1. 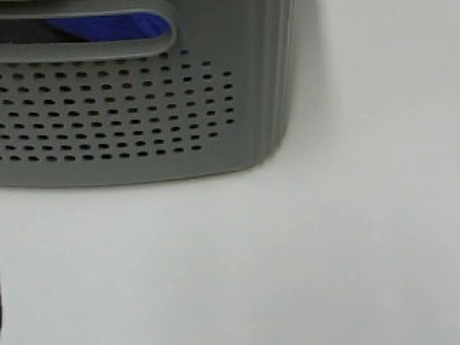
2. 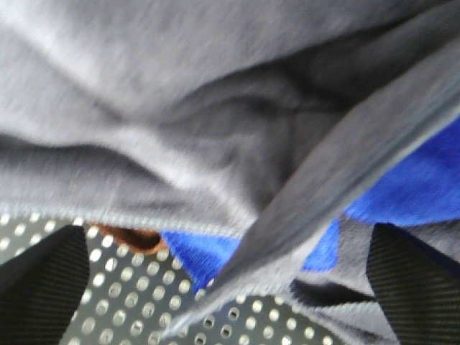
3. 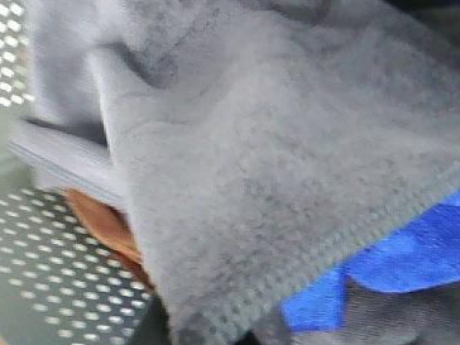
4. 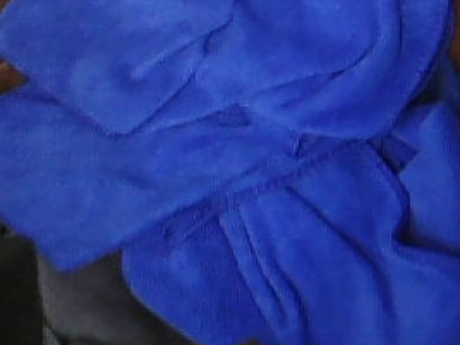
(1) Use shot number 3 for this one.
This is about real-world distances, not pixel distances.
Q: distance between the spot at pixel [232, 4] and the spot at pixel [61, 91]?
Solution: about 9.9 centimeters
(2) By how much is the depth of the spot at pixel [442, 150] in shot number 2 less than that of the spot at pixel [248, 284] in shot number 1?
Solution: 28.0 centimeters
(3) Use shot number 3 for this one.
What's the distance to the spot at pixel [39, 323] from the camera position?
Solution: about 32.8 centimeters
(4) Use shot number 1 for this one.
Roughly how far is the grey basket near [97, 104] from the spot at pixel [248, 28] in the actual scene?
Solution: about 9.0 centimeters
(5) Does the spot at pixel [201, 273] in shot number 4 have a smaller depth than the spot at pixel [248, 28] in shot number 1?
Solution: no
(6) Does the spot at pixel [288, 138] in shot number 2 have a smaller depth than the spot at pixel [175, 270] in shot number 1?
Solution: yes
